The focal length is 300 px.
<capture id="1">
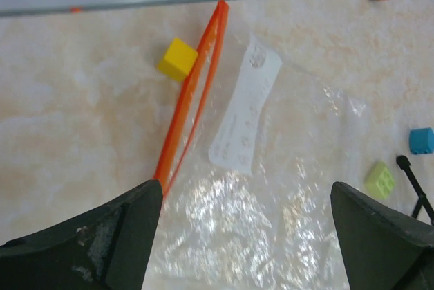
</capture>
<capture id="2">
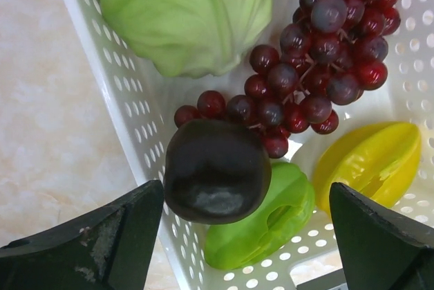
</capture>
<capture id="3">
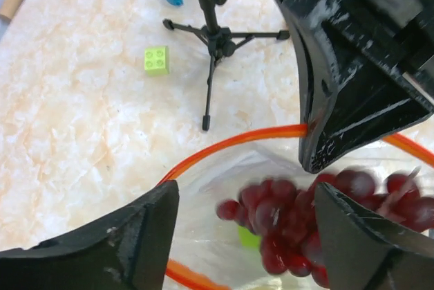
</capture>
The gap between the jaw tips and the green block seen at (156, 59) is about 36 centimetres.
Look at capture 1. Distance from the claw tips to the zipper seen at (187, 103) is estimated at 15 centimetres.
